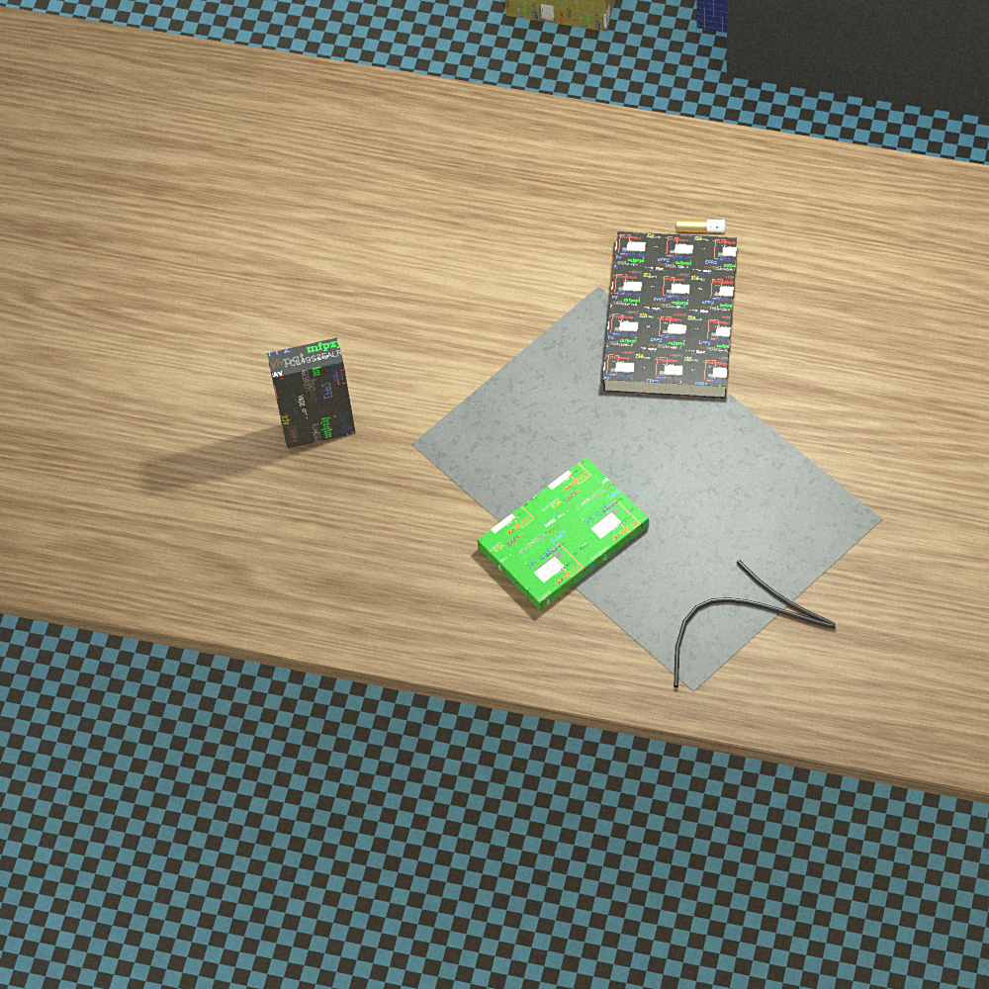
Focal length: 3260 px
So how far away from us is the battery at 700,225 in this picture?
It's 443 cm away.

What depth would a depth sensor at the camera report for the book at 671,314?
Somewhere near 434 cm.

Please compute the straight-line distance between the book at 671,314 and the spot at 168,751.
120 cm

